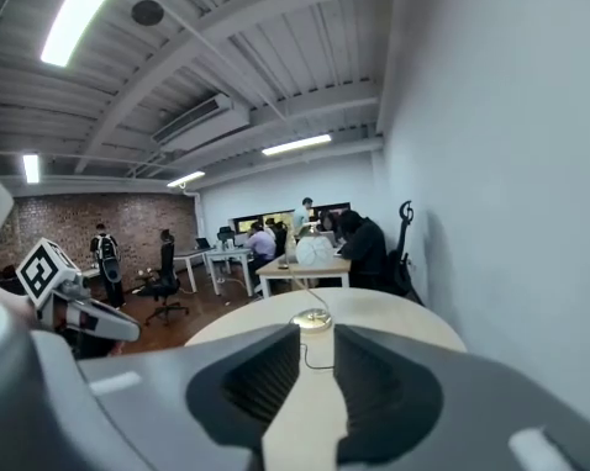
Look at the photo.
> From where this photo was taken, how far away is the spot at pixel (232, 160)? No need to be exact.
414 centimeters
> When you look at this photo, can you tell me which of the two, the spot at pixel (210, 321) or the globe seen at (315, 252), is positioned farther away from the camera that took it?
the spot at pixel (210, 321)
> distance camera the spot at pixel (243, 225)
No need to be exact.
475 centimeters
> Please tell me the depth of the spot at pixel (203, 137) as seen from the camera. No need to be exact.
254 centimeters
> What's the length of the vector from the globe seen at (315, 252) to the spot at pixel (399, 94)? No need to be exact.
206 centimeters
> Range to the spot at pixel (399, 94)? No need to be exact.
149 centimeters
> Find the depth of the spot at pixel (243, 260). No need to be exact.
280 centimeters
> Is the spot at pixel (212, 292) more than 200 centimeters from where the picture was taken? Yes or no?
yes
